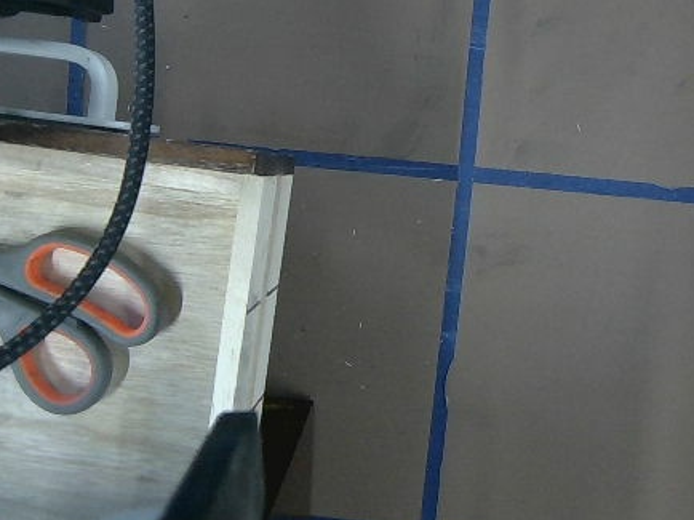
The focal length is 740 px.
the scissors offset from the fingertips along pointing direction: 0.179 m
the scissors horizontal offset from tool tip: left 0.206 m
